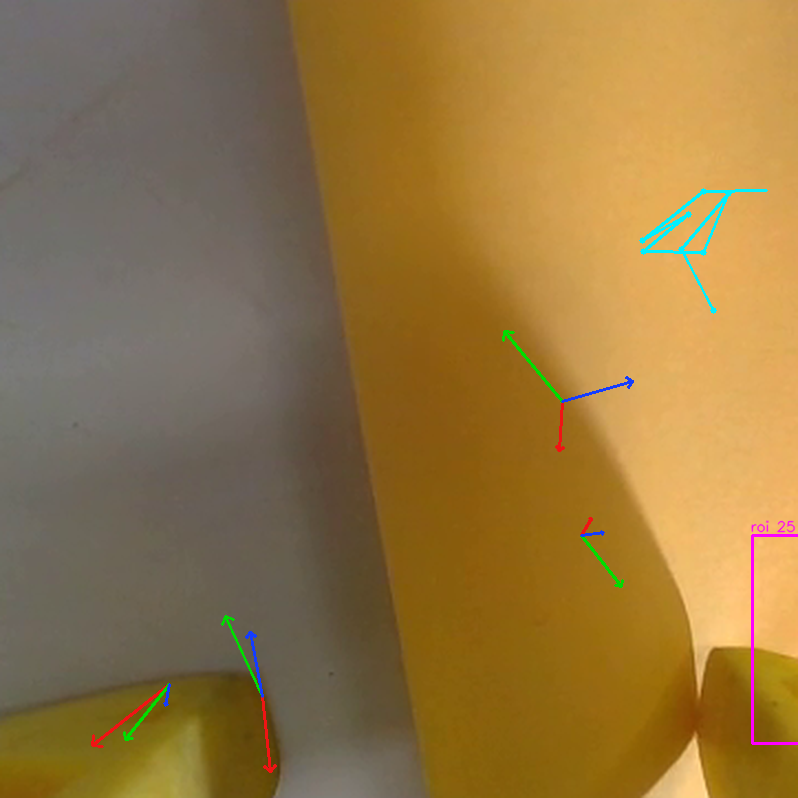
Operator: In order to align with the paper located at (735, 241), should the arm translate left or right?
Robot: right
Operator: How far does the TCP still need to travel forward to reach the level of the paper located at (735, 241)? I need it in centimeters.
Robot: 1.1
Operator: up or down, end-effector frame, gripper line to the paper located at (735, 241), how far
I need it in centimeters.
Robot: 4.7 up
